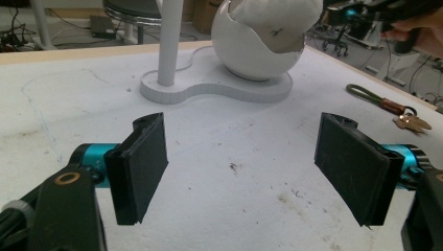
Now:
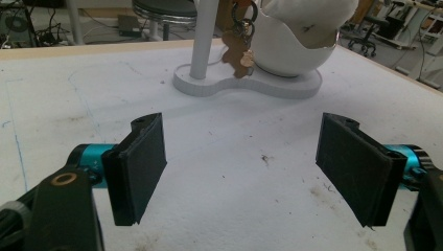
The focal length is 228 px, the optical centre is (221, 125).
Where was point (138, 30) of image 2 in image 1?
[112, 32]
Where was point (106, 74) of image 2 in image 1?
[66, 83]
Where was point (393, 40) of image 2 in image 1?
[363, 40]
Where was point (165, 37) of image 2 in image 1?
[140, 39]
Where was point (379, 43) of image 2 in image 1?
[351, 43]
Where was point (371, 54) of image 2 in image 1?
[343, 54]
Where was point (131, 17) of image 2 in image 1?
[104, 18]
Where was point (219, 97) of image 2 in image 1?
[189, 104]
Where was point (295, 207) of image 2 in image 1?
[262, 216]
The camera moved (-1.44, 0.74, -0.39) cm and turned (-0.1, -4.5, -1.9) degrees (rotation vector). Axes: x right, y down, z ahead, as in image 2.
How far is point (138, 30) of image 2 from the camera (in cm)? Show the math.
Match in image 1: (112, 32)
Lens distortion: small
Corrected for the turn = (112, 32) rotated by (0.1, 4.5, 1.9) degrees = (136, 31)
Disparity in x = 136 - 138 = -2 px, too small to triangulate
Depth ≈ 192.1 cm
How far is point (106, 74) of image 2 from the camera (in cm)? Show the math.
Match in image 1: (66, 83)
Lens distortion: small
Corrected for the turn = (66, 83) rotated by (0.1, 4.5, 1.9) degrees = (92, 80)
Disparity in x = 92 - 106 = -14 px
Pixels from centre = 92 - 221 = -129 px
Depth = (focal length × move right - pixels from centre × move ahead) / disparity = (228 × (-1.44) - (-129) × (-0.39)) / (-14) = (-328.32 - 50.31) / (-14) = -378.63 / (-14) = 27.0 cm
